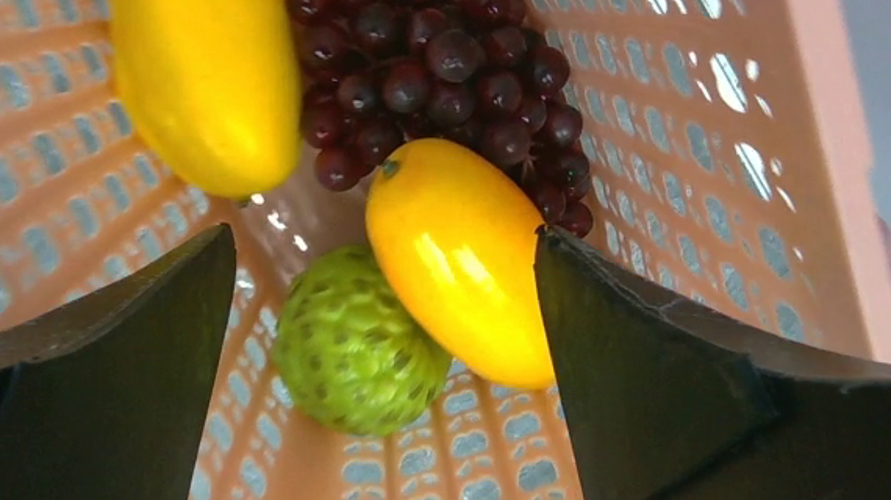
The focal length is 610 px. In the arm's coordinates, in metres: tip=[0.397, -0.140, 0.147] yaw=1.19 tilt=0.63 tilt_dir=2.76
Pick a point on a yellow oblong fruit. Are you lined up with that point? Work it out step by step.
Yellow oblong fruit: pixel (205, 60)
Going straight down, the gripper lands at: (383, 173)
Gap right in the picture ~ -0.062 m
Gap up in the picture ~ 0.036 m
Picture right, in the arm's axes = (cos(yaw), sin(yaw)) = (cos(1.19), sin(1.19)) = (0.372, 0.928)
Picture up, in the arm's axes = (-sin(yaw), cos(yaw)) = (-0.928, 0.372)
Move = gap right * picture right + gap up * picture up = -0.062 * (0.372, 0.928) + 0.036 * (-0.928, 0.372) = (-0.056, -0.044) m
New position = tip + move = (0.397, -0.140) + (-0.056, -0.044) = (0.341, -0.184) m
Distance to move = sqrt((-0.056)**2 + (-0.044)**2) = 0.071 m
Lined up (within 0.02 m)? 0.071 >= 0.02, so no
